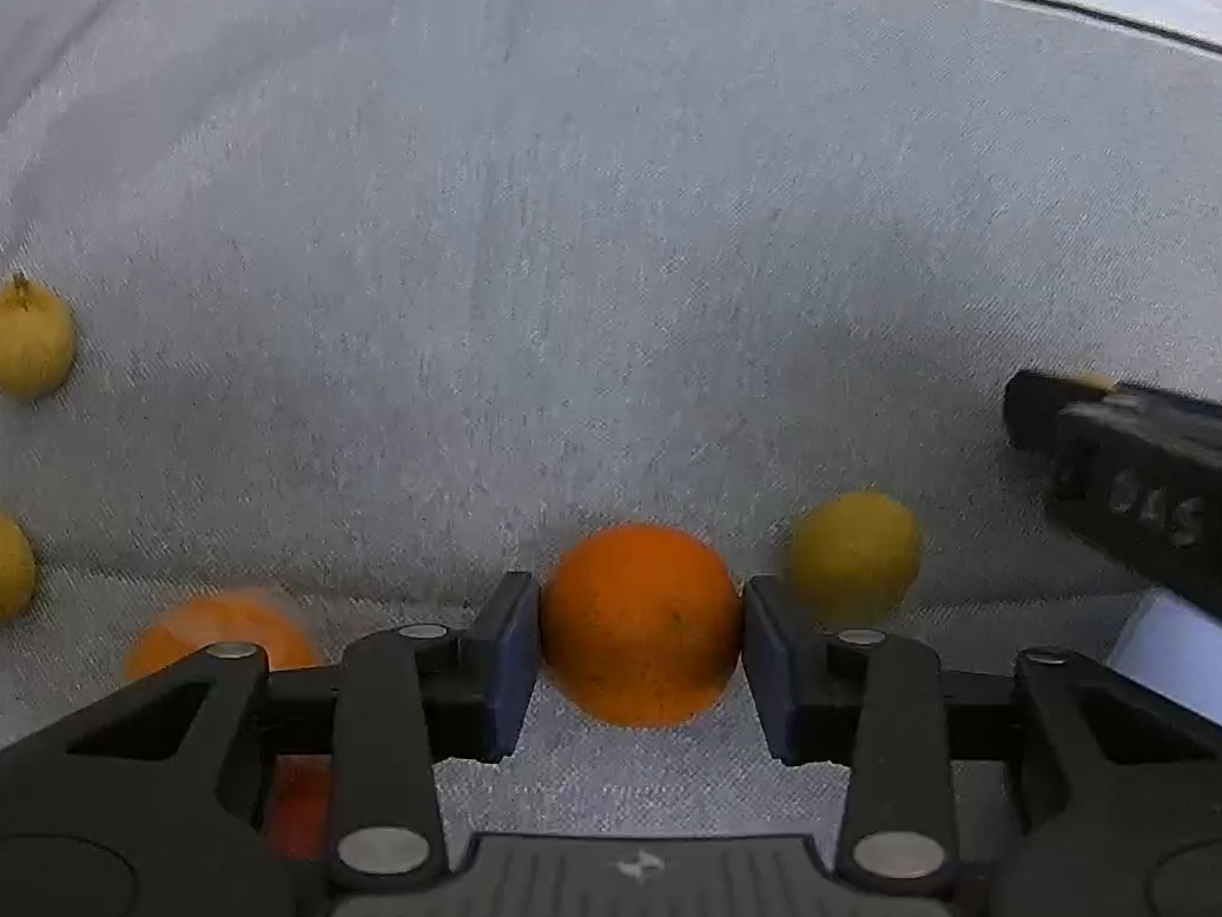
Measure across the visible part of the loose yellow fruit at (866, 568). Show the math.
Real size ~ 2.9 cm
Opposite edges: (808, 510), (902, 604)
Size in the image = sqrt((902 - 808)**2 + (604 - 510)**2) = 133 px
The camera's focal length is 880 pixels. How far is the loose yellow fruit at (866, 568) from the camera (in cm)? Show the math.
Distance = focal length * real size / size in the image = 880 * 2.9 / 133 = 19.2 cm
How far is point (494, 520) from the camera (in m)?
0.185
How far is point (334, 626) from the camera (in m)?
0.170
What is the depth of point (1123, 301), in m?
0.231
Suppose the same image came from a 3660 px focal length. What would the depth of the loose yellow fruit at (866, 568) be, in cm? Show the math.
Distance = focal length * real size / size in the image = 3660 * 2.9 / 133 = 79.8 cm
